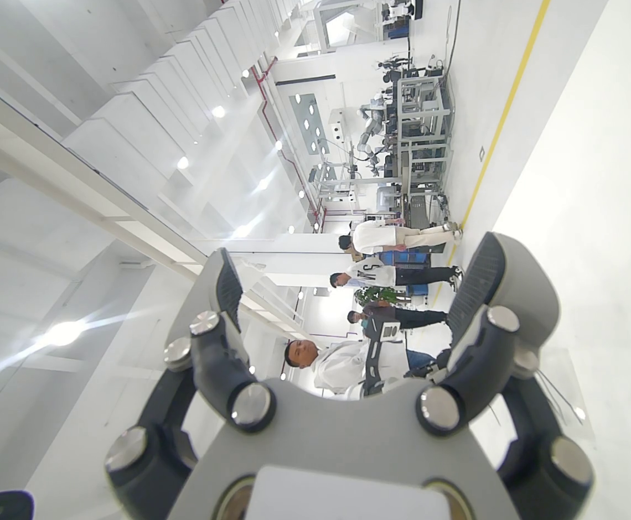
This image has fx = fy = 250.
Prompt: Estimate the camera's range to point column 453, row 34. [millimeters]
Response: 3113 millimeters

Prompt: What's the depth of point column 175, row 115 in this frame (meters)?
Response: 6.561 meters

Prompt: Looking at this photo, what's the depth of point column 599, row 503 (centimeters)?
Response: 24.3 centimeters

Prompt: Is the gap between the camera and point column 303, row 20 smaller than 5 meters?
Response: No

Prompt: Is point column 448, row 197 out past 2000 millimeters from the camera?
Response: Yes

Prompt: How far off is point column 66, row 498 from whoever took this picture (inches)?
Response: 259.9 inches

